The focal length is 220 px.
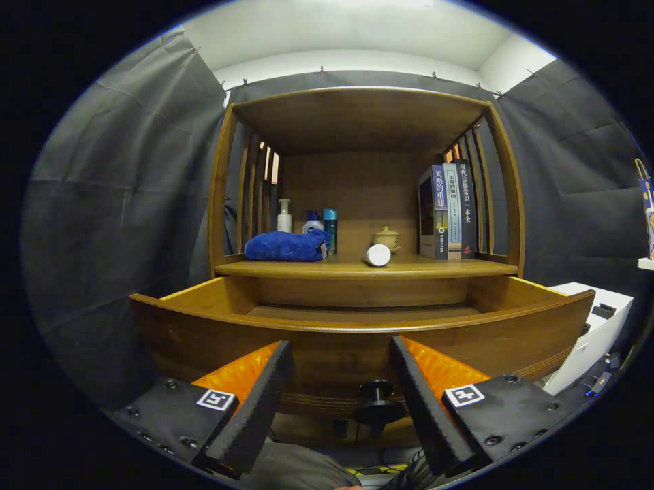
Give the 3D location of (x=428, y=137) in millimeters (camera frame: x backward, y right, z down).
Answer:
(-529, 287, -365)

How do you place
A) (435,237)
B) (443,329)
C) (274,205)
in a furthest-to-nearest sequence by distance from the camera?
1. (274,205)
2. (435,237)
3. (443,329)

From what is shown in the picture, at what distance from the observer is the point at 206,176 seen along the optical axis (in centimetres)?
104.3

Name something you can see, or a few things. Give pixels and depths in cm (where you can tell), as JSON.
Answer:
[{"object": "small lidded pot", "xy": [387, 238], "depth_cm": 59.8}, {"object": "countertop stand small bottles", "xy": [310, 222], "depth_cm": 67.5}, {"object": "blue folded cloth", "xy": [287, 246], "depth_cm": 47.5}, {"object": "white box", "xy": [595, 331]}]

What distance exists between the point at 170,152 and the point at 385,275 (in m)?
1.058

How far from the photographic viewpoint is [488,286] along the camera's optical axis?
0.373 m

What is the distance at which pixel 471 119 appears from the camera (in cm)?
37.6

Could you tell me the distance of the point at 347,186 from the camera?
27.84 inches

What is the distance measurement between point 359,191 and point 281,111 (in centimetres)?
38.3

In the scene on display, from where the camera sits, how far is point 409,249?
68.1 cm

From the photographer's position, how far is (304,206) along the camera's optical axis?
0.732m

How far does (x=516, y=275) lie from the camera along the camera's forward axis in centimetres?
29.8

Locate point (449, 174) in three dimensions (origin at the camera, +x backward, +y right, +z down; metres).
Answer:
(-0.454, 0.291, -0.199)

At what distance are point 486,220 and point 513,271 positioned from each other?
15.8 centimetres

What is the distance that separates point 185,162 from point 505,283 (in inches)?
50.59

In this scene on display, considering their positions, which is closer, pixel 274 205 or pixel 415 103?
pixel 415 103

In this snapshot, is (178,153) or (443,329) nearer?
(443,329)

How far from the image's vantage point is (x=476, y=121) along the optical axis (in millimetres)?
372
